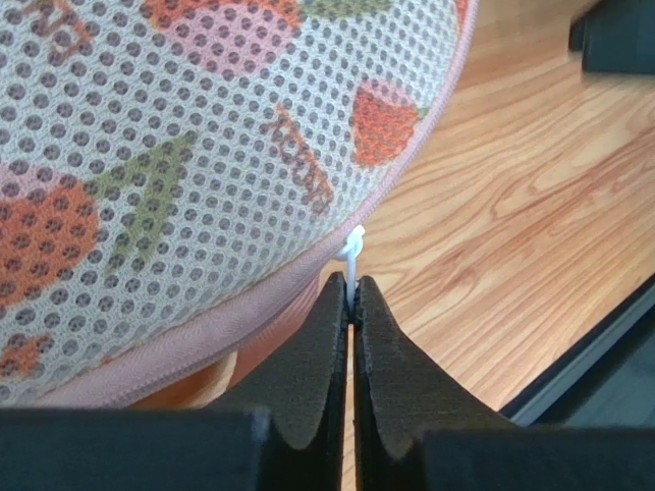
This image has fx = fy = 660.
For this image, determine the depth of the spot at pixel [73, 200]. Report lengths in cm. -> About 12.7 centimetres.
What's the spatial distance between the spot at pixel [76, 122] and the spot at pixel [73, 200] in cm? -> 1.5 centimetres or so.
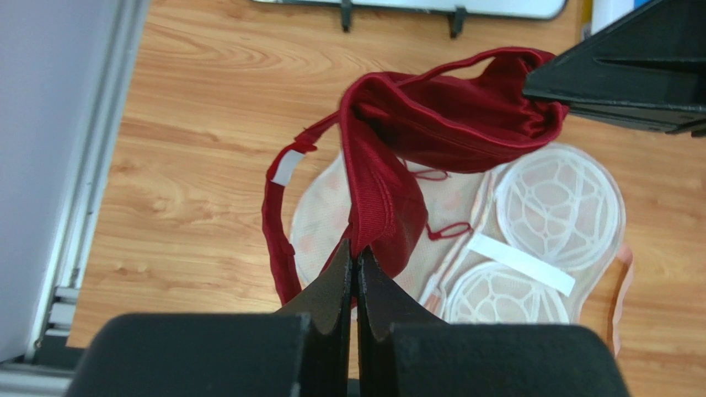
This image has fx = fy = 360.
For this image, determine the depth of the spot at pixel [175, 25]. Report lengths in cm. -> About 45.0 centimetres.
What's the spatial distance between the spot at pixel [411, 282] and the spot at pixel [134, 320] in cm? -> 41.1 centimetres or so.
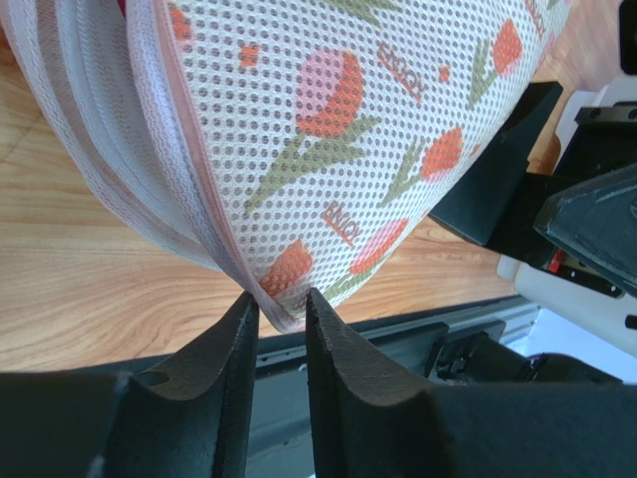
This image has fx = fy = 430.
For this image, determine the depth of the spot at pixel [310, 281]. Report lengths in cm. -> About 13.9 centimetres.
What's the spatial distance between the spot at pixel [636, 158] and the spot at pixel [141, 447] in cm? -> 24.5 centimetres or so.
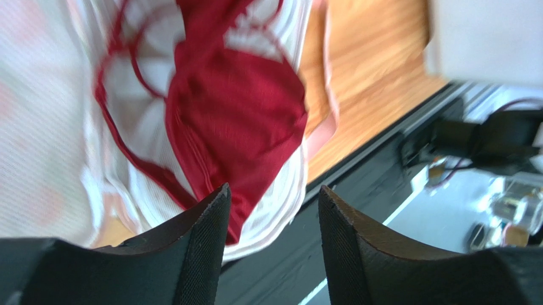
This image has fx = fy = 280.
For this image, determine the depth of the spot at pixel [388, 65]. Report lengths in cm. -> About 36.5 centimetres.
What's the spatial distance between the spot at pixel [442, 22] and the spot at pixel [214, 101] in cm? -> 33.8 centimetres or so.
